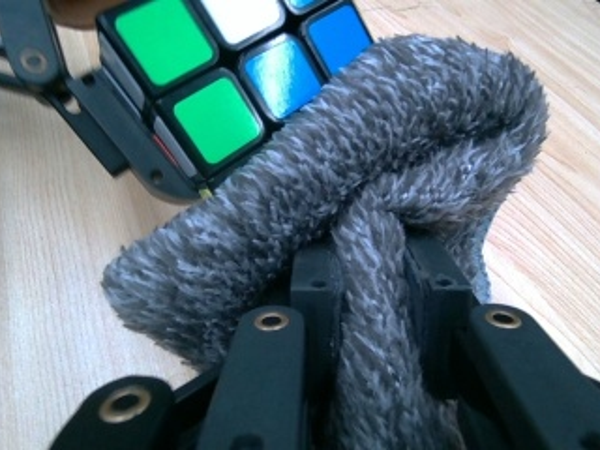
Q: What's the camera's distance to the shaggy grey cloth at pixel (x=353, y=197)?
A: 8.8 cm
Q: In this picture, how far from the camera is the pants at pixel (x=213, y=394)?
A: not in the image
